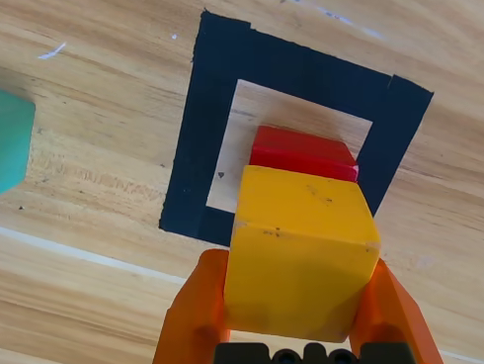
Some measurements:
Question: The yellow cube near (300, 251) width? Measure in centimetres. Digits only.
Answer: 4.1

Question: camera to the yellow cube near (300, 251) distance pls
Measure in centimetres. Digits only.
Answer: 10.7

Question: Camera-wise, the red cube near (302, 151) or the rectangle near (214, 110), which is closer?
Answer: red cube

